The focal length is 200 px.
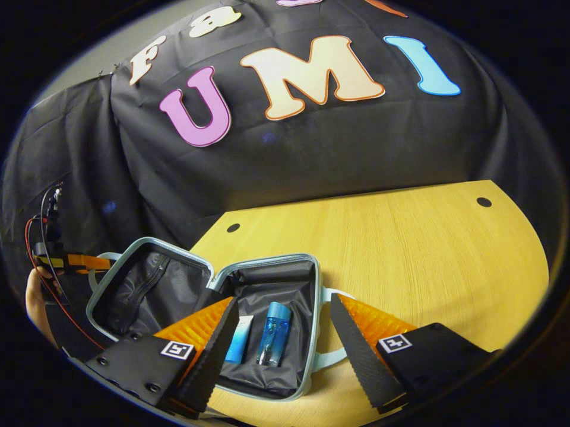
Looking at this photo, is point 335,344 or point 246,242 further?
point 246,242

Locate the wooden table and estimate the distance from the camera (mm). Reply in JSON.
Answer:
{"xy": [405, 249], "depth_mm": 363}

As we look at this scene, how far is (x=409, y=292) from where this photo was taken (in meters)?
0.27

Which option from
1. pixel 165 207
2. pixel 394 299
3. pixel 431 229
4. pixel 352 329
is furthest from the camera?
pixel 165 207

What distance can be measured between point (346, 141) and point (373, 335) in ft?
1.81

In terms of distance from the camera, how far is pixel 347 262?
391mm

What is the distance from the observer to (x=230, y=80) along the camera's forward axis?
44.3cm

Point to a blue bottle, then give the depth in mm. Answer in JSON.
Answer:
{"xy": [274, 335], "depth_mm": 250}

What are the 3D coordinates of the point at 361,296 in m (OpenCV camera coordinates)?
(0.145, 0.174, 0.305)

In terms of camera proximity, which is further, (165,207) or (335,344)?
(165,207)

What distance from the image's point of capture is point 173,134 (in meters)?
0.57

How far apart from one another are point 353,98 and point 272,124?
10.13 inches

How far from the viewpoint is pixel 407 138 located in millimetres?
452

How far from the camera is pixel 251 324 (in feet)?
0.98

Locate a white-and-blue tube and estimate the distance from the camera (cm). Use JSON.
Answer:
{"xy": [238, 343], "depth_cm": 25.3}

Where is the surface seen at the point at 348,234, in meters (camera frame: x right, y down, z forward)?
(0.163, 0.061, 0.469)

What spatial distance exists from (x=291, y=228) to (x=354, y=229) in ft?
0.61

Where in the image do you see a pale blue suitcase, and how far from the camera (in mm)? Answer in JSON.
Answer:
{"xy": [269, 261], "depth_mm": 362}

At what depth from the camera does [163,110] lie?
20.29 inches

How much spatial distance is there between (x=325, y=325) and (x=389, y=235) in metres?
0.29

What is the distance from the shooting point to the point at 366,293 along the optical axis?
12.08 inches
